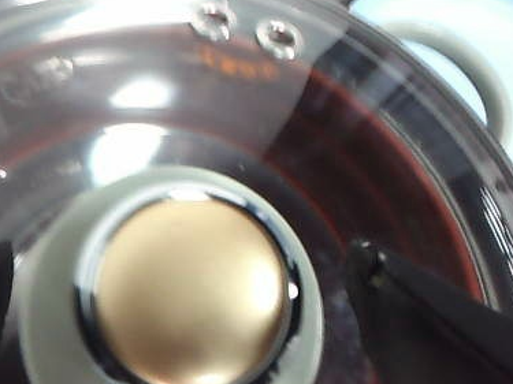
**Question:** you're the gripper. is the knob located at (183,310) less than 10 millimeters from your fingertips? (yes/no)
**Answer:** No.

